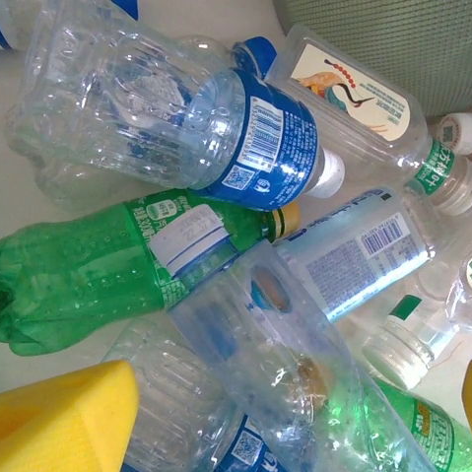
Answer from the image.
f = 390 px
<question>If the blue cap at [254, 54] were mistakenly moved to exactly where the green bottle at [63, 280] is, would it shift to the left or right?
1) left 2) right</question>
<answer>1</answer>
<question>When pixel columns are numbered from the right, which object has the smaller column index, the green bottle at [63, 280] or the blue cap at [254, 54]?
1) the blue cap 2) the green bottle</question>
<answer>1</answer>
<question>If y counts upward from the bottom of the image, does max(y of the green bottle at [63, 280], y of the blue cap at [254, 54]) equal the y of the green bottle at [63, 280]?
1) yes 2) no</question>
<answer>2</answer>
